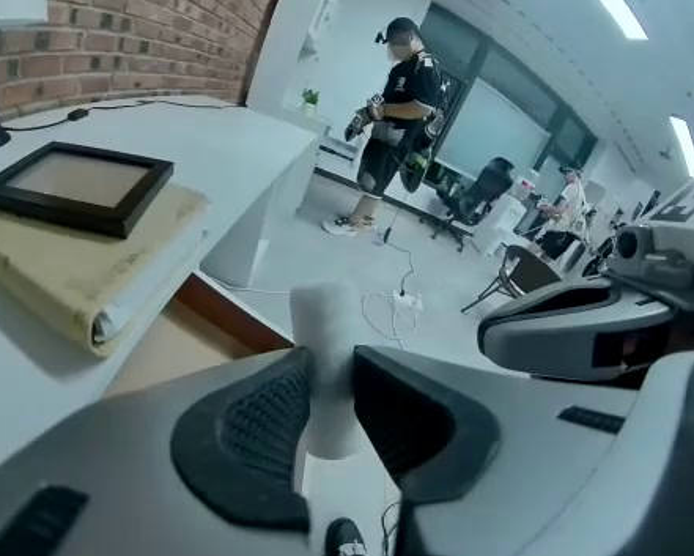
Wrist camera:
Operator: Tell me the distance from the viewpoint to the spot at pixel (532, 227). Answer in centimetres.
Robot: 382.4 cm
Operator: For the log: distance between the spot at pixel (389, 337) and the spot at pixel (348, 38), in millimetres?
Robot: 2774 mm
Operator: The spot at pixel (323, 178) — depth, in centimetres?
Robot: 267.5 cm
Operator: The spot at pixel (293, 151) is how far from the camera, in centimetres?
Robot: 60.4 cm
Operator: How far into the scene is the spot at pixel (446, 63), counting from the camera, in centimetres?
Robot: 212.6 cm
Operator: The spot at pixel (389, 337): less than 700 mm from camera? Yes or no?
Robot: no
